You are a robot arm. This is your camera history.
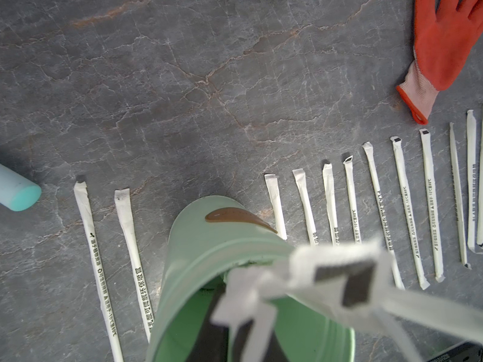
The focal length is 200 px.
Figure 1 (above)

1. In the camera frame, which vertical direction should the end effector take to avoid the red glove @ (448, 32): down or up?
down
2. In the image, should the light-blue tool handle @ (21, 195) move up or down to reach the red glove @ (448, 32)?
up
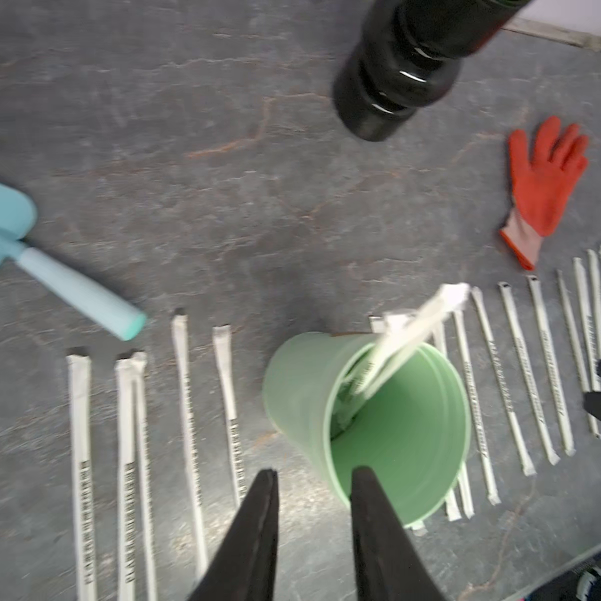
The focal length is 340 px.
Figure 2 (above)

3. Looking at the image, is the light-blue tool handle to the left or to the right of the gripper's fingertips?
left
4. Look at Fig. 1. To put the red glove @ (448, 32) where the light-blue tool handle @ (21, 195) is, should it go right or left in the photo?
left
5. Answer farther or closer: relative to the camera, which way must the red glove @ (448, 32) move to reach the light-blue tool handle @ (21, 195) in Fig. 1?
closer
